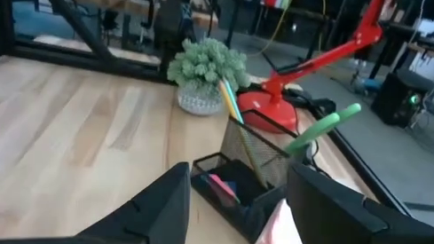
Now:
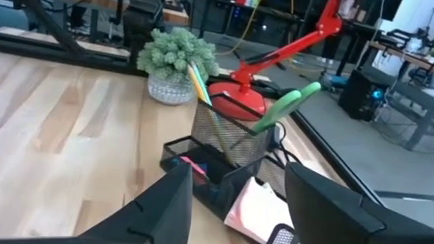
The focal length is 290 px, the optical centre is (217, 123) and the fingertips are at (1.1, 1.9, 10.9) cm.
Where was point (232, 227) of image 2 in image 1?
out of view
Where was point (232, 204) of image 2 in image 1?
[263, 229]
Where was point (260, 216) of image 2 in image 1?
out of view
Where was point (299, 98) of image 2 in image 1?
[337, 122]
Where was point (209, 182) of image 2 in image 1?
[238, 204]
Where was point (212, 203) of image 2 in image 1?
[242, 226]
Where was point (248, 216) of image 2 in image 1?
[279, 243]
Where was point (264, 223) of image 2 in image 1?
out of view
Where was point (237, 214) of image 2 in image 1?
[267, 240]
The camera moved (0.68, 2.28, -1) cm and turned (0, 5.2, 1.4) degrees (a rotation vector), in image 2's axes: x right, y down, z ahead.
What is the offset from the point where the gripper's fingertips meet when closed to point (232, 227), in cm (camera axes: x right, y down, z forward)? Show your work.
In image 1: out of view, so can't triangulate
Estimated depth ≈ 32.5 cm
Right of the camera = (x - centre x) · depth / focal length = (232 - 217) · 32.5 / 290 = 1.7 cm
Down from the camera = (y - centre y) · depth / focal length = (227 - 123) · 32.5 / 290 = 11.7 cm
Offset = (right, down, depth) - fingertips = (1.7, 11.7, 32.5) - (1.1, 1.9, 10.9) = (0.6, 9.8, 21.6) cm
Between the fingers? no
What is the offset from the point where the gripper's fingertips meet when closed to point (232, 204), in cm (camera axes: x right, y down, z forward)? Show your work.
In image 1: (263, 229)
Lens distortion: small
Corrected for the turn = (263, 229) rotated by (0, -5.2, -1.4) degrees = (239, 227)
Parallax in y = 227 - 204 = 23 px
Pixels from centre = 227 - 123 = 104 px
Depth = (focal length · move down - pixels from centre · move ahead) / parallax = (290 · 2.28 - 104 · (-1)) / 23 = (661.2 - (-104)) / 23 = 765.2 / 23 = 33.3 cm
Right of the camera = (x - centre x) · depth / focal length = (232 - 217) · 33.3 / 290 = 1.7 cm
Down from the camera = (y - centre y) · depth / focal length = (204 - 123) · 33.3 / 290 = 9.3 cm
Offset = (right, down, depth) - fingertips = (1.7, 9.3, 33.3) - (1.1, 1.9, 10.9) = (0.6, 7.4, 22.4) cm
Between the fingers? no
